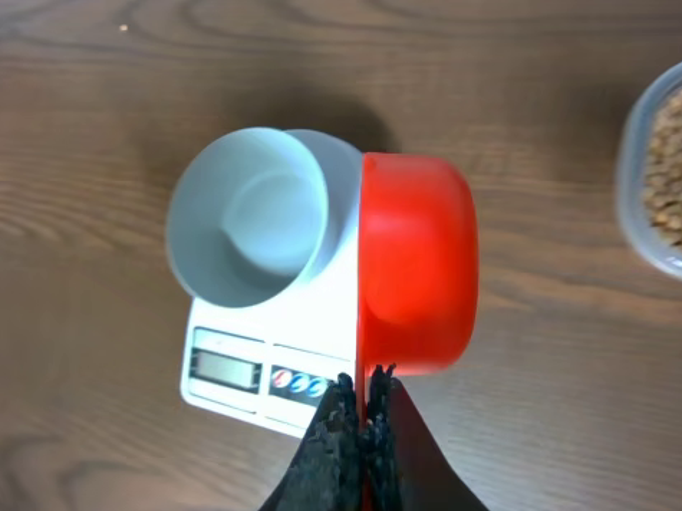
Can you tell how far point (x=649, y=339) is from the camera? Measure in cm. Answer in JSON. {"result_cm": 27.4}
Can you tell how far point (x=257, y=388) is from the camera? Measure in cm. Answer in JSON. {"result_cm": 34.8}
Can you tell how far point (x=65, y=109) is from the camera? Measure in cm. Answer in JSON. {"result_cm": 51.4}
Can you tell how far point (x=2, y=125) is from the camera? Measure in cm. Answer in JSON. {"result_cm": 55.2}
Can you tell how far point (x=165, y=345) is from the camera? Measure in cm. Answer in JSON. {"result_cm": 40.7}
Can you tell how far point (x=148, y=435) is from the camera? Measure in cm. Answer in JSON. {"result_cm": 39.8}
